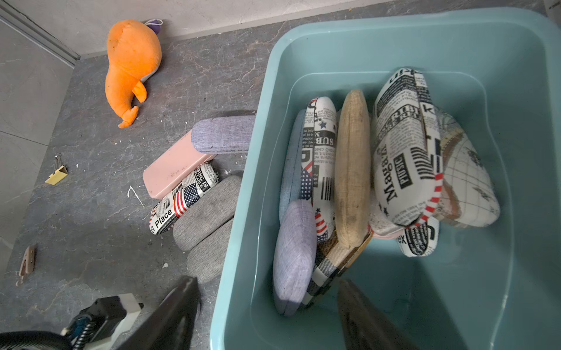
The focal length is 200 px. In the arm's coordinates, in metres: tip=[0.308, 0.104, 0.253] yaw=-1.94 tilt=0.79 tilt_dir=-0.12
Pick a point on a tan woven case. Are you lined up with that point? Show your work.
Tan woven case: at (352, 170)
Where the gripper would land, going straight down: (295, 264)
Error right in the picture ~ 0.058 m
Error up in the picture ~ 0.081 m
Picture right, in the arm's axes = (cos(yaw), sin(yaw)) = (cos(-1.94), sin(-1.94)) = (-0.361, -0.933)
Picture up, in the arm's axes = (-sin(yaw), cos(yaw)) = (0.933, -0.361)
Move = error right * picture right + error up * picture up = 0.058 * (-0.361, -0.933) + 0.081 * (0.933, -0.361) = (0.055, -0.083) m
Target = tip + move = (0.308, 0.104) + (0.055, -0.083) = (0.363, 0.021) m
Length of the move = sqrt(0.055**2 + (-0.083)**2) = 0.100 m
Lined up (within 0.02 m)? 0.100 >= 0.02, so no
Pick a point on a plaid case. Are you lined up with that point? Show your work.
Plaid case: at (328, 266)
Where the gripper would land, going straight down: (295, 264)
Error right in the picture ~ 0.031 m
Error up in the picture ~ -0.010 m
Picture right, in the arm's axes = (cos(yaw), sin(yaw)) = (cos(-1.94), sin(-1.94)) = (-0.361, -0.933)
Picture up, in the arm's axes = (-sin(yaw), cos(yaw)) = (0.933, -0.361)
Move = error right * picture right + error up * picture up = 0.031 * (-0.361, -0.933) + (-0.010) * (0.933, -0.361) = (-0.021, -0.025) m
Target = tip + move = (0.308, 0.104) + (-0.021, -0.025) = (0.287, 0.079) m
Length of the move = sqrt((-0.021)**2 + (-0.025)**2) = 0.033 m
Lined up (within 0.02 m)? 0.033 >= 0.02, so no
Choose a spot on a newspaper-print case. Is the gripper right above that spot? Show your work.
Newspaper-print case: at (403, 151)
Where the gripper would land, going straight down: (295, 264)
Error right in the picture ~ 0.091 m
Error up in the picture ~ 0.083 m
Picture right, in the arm's axes = (cos(yaw), sin(yaw)) = (cos(-1.94), sin(-1.94)) = (-0.361, -0.933)
Picture up, in the arm's axes = (-sin(yaw), cos(yaw)) = (0.933, -0.361)
Move = error right * picture right + error up * picture up = 0.091 * (-0.361, -0.933) + 0.083 * (0.933, -0.361) = (0.045, -0.115) m
Target = tip + move = (0.308, 0.104) + (0.045, -0.115) = (0.353, -0.011) m
Length of the move = sqrt(0.045**2 + (-0.115)**2) = 0.123 m
Lined up (within 0.02 m)? 0.123 >= 0.02, so no
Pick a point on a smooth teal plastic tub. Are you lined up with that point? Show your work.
Smooth teal plastic tub: at (394, 21)
Where the gripper would land, going straight down: (295, 264)
Error right in the picture ~ 0.103 m
Error up in the picture ~ 0.202 m
Picture right, in the arm's axes = (cos(yaw), sin(yaw)) = (cos(-1.94), sin(-1.94)) = (-0.361, -0.933)
Picture up, in the arm's axes = (-sin(yaw), cos(yaw)) = (0.933, -0.361)
Move = error right * picture right + error up * picture up = 0.103 * (-0.361, -0.933) + 0.202 * (0.933, -0.361) = (0.151, -0.169) m
Target = tip + move = (0.308, 0.104) + (0.151, -0.169) = (0.459, -0.065) m
Length of the move = sqrt(0.151**2 + (-0.169)**2) = 0.227 m
Lined up (within 0.02 m)? 0.227 >= 0.02, so no
